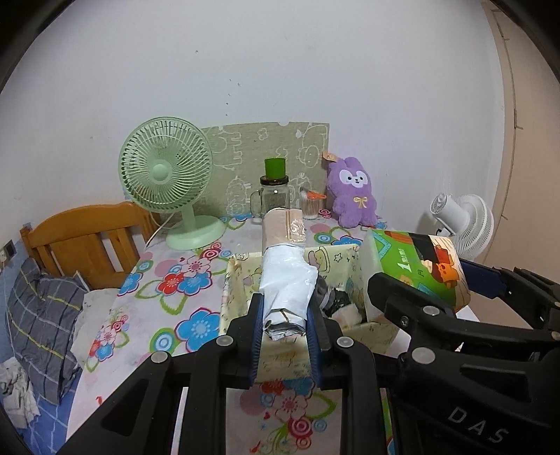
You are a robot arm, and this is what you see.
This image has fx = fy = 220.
Between point [158, 270] and point [225, 110], the more distant from the lens is point [225, 110].
Comparing point [234, 400] and point [222, 374], the smaller distance from the camera belongs to point [222, 374].
The distance between the lens and point [266, 103] is 52.4 centimetres.
Point [411, 328] is at a depth of 7.2 centimetres.
From the lens, point [114, 168] is about 52.6 centimetres away.
A straight line from point [114, 168] to point [234, 400] would be 74.2 centimetres long.
